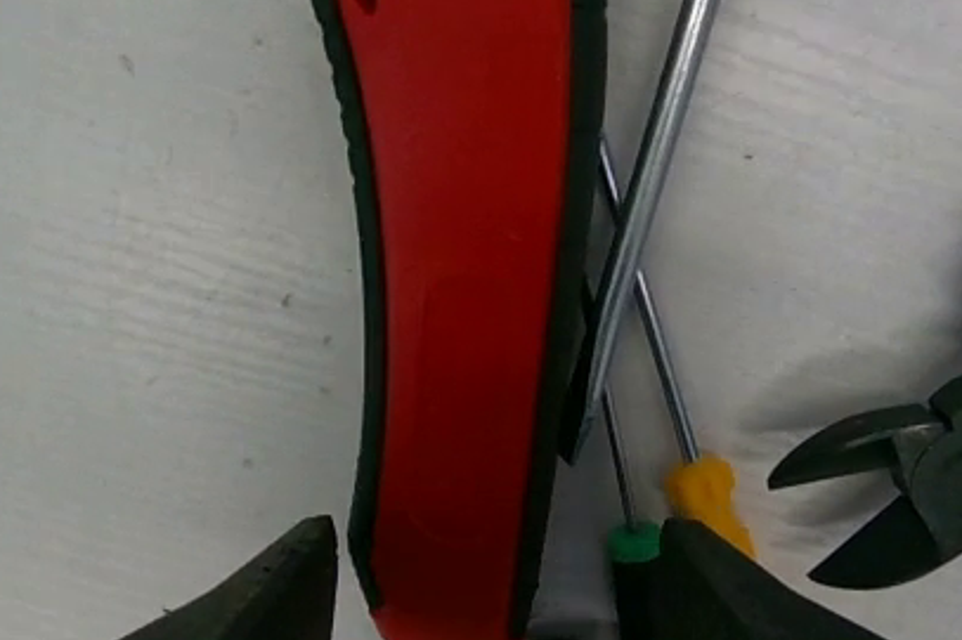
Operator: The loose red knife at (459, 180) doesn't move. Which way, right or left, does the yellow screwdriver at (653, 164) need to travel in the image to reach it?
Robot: left
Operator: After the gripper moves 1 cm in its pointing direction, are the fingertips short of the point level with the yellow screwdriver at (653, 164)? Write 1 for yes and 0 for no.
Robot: 1
